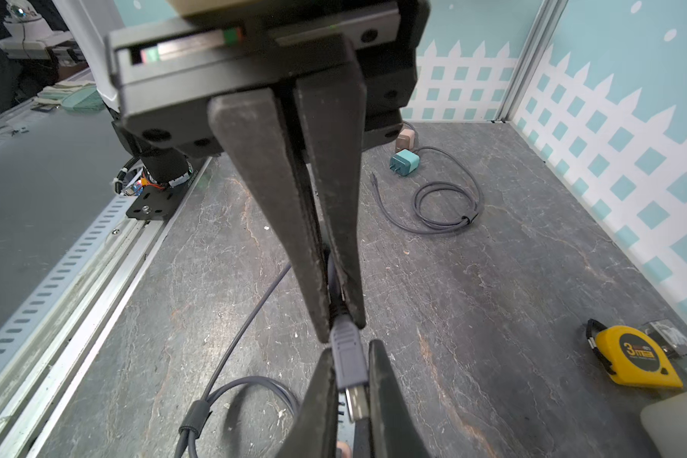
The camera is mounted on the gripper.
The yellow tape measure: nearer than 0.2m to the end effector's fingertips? No.
